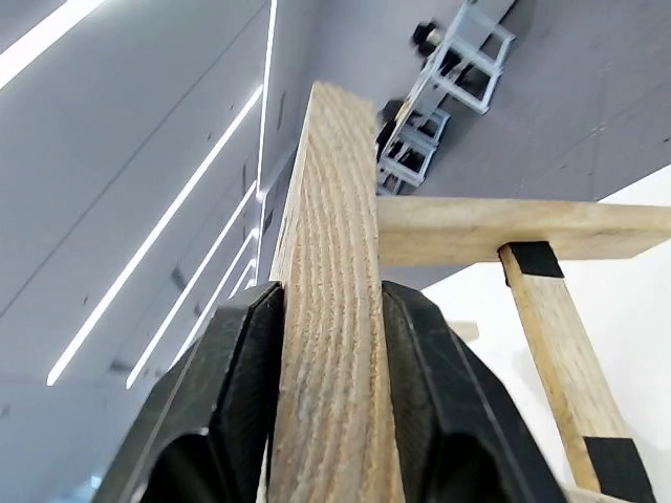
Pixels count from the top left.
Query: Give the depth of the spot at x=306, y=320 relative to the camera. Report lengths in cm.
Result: 8.5 centimetres.
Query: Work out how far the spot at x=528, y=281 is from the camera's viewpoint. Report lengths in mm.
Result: 143 millimetres.
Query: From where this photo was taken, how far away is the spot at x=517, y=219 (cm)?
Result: 13.8 centimetres.
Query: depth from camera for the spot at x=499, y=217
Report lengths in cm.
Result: 13.8 centimetres.
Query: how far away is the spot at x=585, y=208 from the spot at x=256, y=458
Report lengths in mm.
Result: 164 millimetres.
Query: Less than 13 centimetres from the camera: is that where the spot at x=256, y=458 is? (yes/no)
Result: Yes.
